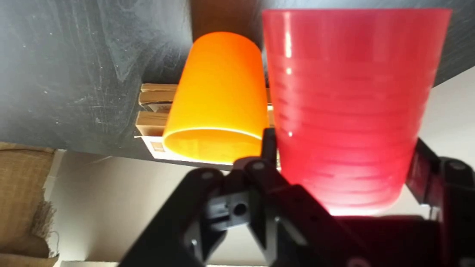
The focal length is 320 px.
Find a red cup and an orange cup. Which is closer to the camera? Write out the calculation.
Red cup: at (354, 57), depth ≈ 10.0 cm
Orange cup: at (217, 123), depth ≈ 19.8 cm
Comparison: 10.0 < 19.8
Closer to the camera: red cup
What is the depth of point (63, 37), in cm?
25.1
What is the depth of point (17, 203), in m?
0.951
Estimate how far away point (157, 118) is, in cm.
29.8
